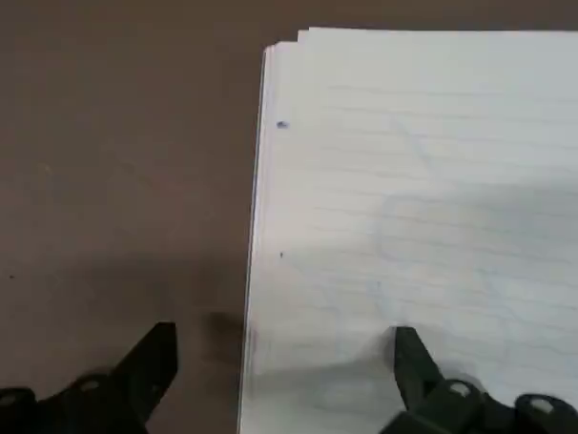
Question: how should u move the fingers to reach the page seen at (448, 291) (side, height, depth)
Use cm. Tell me briefly.
Answer: The fingertips need to go 6.3 cm to the right, 2.1 cm up and 1.1 cm back.

